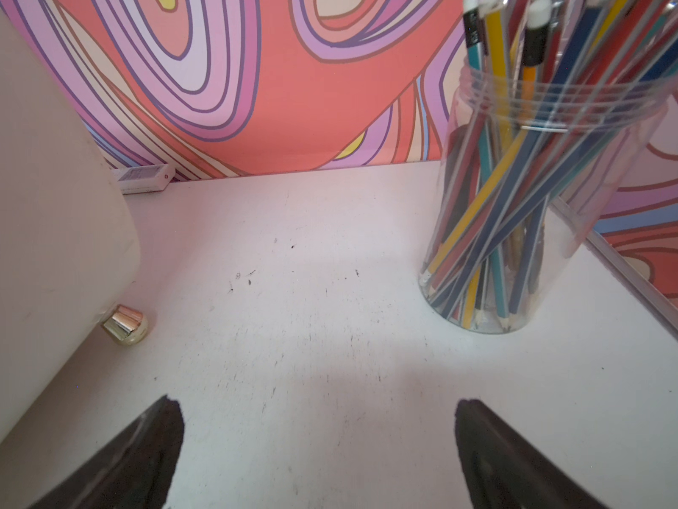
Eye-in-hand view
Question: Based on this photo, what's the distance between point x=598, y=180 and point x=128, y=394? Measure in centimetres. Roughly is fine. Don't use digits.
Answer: thirty centimetres

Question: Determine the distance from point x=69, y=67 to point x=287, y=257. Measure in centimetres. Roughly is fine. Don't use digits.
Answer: thirty-seven centimetres

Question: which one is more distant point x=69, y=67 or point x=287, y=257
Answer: point x=69, y=67

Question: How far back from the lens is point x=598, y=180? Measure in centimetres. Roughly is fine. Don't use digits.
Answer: fourteen centimetres

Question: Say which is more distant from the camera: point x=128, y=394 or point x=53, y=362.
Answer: point x=128, y=394

